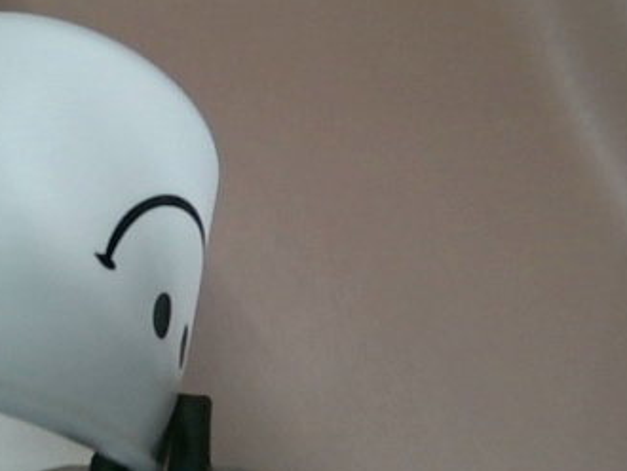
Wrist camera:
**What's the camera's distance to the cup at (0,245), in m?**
Around 0.11 m.

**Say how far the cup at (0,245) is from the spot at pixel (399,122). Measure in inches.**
Somewhere around 11 in.

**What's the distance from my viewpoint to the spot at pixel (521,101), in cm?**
About 40 cm.

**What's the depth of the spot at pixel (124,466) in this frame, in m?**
Somewhere near 0.13 m.

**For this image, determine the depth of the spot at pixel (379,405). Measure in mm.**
407 mm from the camera.

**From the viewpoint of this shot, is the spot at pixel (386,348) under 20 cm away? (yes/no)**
no

